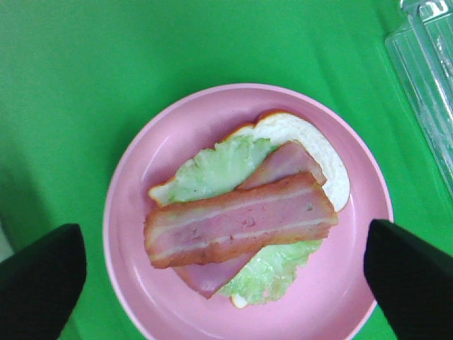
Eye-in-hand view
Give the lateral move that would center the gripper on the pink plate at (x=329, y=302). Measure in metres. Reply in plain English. Probably 0.084 m to the right.
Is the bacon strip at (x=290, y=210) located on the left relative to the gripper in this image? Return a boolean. False
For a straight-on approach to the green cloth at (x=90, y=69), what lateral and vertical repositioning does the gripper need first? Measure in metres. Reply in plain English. That's 0.102 m to the left and 0.038 m up.
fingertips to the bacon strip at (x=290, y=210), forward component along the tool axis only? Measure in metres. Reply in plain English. 0.119 m forward.
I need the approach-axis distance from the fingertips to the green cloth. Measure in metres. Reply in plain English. Close to 0.178 m.
